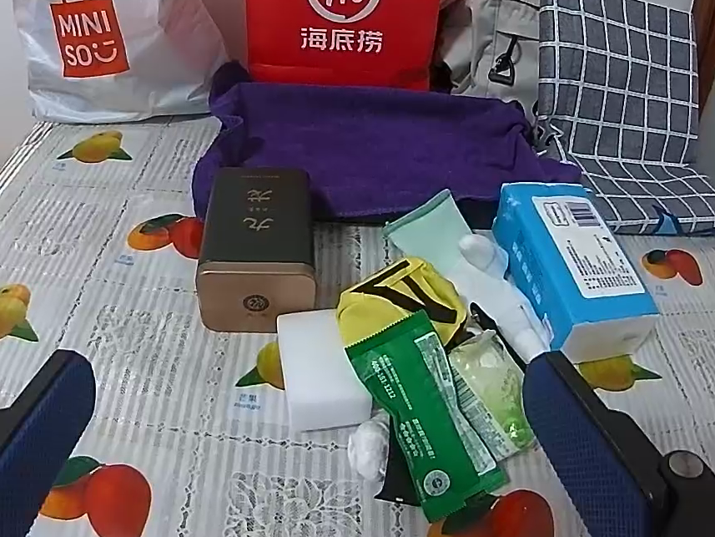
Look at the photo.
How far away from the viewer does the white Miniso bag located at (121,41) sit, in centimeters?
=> Its depth is about 49.3 centimeters.
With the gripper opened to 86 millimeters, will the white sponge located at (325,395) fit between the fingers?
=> yes
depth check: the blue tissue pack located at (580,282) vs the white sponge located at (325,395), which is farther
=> The blue tissue pack is the more distant one.
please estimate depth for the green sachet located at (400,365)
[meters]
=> I'd say 0.291 meters.
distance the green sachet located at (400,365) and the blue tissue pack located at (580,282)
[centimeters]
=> Close to 15.7 centimeters.
